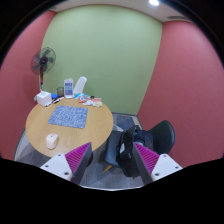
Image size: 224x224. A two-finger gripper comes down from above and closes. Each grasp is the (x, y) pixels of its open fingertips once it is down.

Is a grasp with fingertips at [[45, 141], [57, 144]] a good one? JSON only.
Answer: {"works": true}

